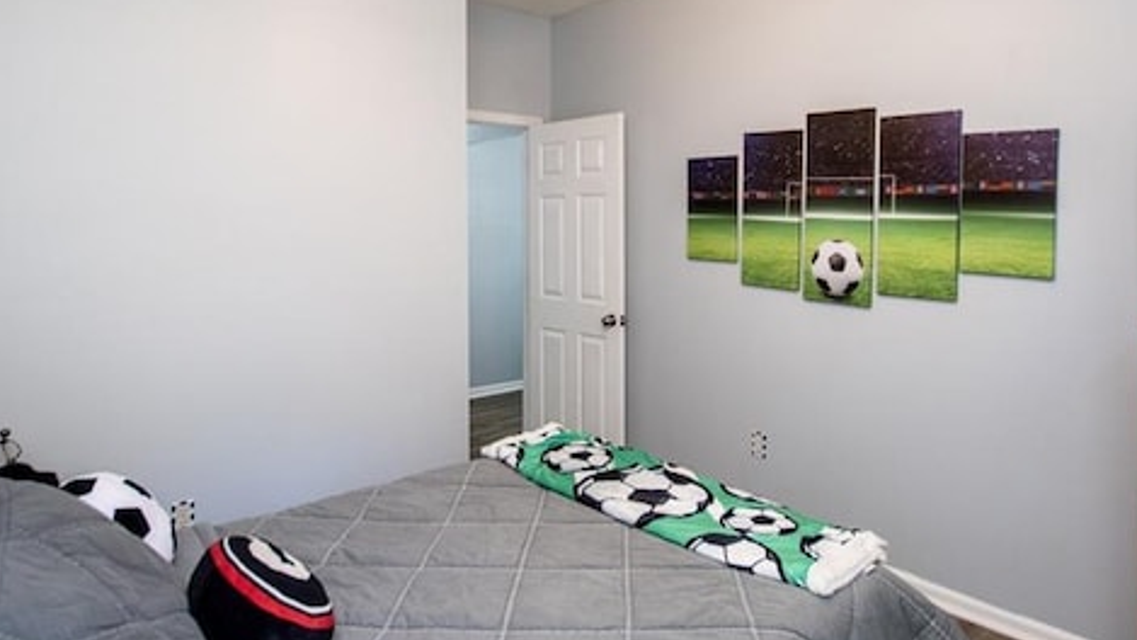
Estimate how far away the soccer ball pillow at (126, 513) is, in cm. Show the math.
Edge pixels: (62, 482), (174, 558)
Real size ≈ 30.0 cm
Size in pixels = sqrt((174 - 62)^2 + (558 - 482)^2) = 135 px
Focal length ≈ 710 px
Depth = focal length * real size / size in pixels = 710 * 30.0 / 135 = 157.8 cm
